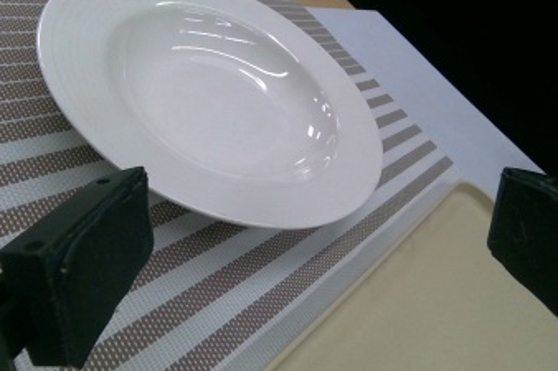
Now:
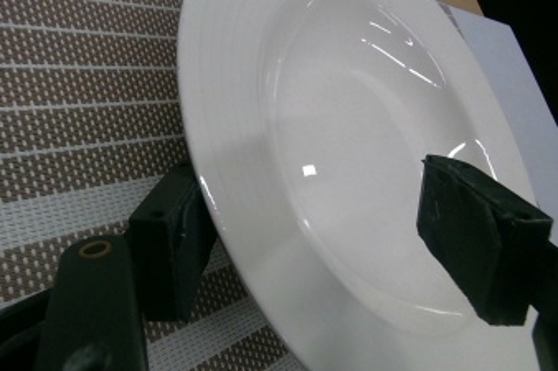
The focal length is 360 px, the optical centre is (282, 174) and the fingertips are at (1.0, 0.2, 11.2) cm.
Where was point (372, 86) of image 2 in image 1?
[211, 61]
